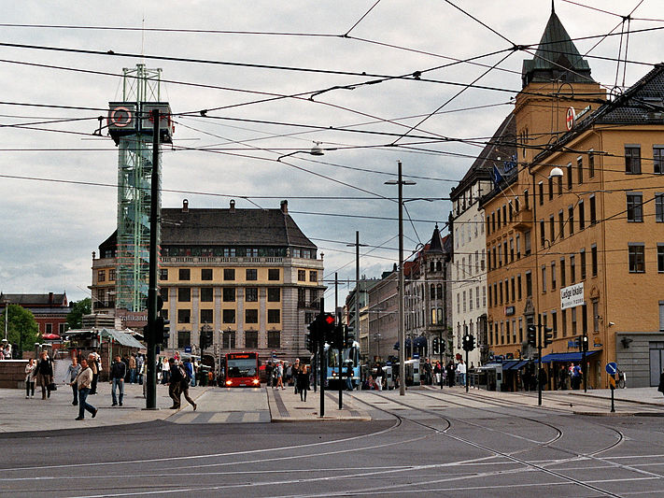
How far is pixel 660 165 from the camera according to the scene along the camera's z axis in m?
52.1

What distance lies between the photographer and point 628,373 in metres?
50.9

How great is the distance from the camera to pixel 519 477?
12227mm

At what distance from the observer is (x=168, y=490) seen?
1075 cm

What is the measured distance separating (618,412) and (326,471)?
17.5 meters

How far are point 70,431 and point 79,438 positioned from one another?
1779mm

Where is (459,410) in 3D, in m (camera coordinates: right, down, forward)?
(4.14, 5.23, 31.26)

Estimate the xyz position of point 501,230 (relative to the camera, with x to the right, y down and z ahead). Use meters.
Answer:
(13.32, -1.47, 76.11)

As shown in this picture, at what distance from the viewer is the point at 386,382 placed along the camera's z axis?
65325mm

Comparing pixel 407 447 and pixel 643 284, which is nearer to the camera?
pixel 407 447

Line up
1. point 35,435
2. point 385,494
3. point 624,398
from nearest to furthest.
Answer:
point 385,494 < point 35,435 < point 624,398

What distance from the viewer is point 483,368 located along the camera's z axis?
6219cm

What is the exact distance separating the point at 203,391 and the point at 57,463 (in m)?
35.9

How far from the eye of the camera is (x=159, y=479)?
12.0 metres

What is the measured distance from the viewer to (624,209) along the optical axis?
51960mm

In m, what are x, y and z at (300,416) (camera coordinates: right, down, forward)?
(-0.89, 4.66, 26.90)

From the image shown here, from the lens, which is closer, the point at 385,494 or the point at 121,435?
the point at 385,494

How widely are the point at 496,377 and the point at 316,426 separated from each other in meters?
33.5

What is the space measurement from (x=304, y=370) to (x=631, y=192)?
2225cm

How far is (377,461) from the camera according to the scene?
1460 centimetres

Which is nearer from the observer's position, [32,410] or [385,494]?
[385,494]

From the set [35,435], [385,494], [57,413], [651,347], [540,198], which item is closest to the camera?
[385,494]

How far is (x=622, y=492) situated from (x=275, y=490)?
3856mm
